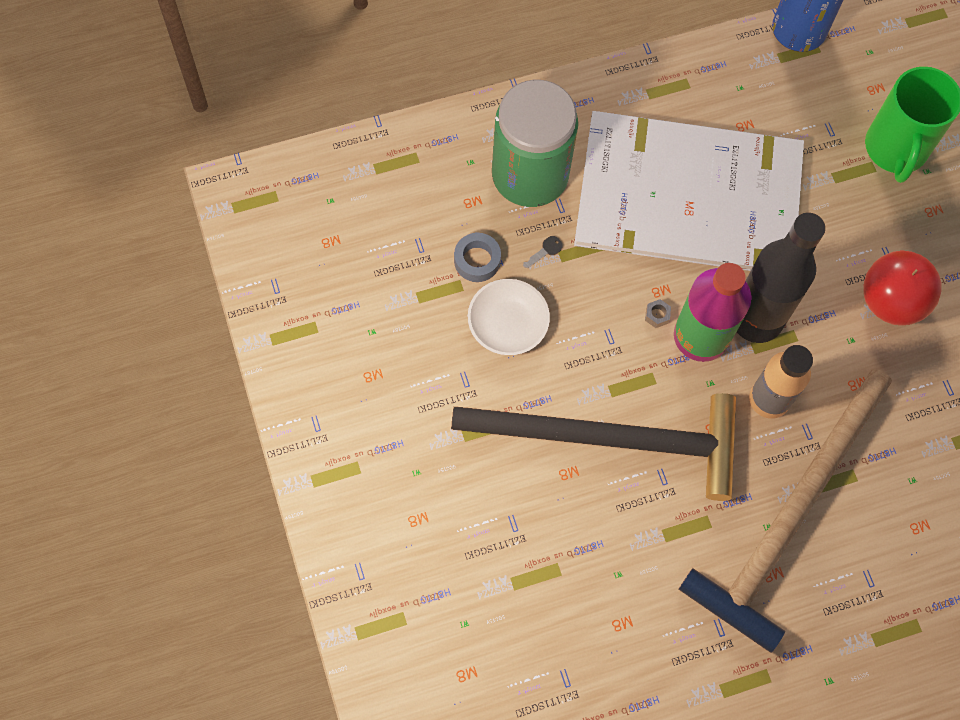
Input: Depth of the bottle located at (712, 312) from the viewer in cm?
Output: 139
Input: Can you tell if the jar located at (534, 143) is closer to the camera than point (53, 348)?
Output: Yes.
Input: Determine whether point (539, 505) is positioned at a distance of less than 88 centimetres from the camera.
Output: No.
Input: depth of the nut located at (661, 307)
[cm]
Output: 151
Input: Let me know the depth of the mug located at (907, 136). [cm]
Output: 151
